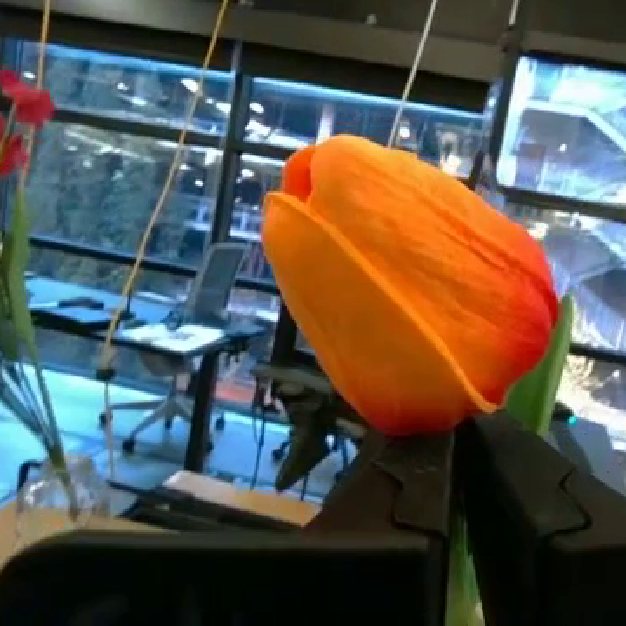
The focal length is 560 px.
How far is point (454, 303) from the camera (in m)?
0.091
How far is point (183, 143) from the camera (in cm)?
315.3
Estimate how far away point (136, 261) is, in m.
3.146
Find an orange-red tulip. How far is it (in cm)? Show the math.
Location: (412, 275)
Edge pixels: (322, 365), (472, 193)
Apparent span = √((472 - 322)² + (365 - 193)²) = 228 px
Physical span ≈ 3.9 cm
Distance from the camera = focal length · physical span / apparent span = 560 · 3.9 / 228 = 9.6 cm
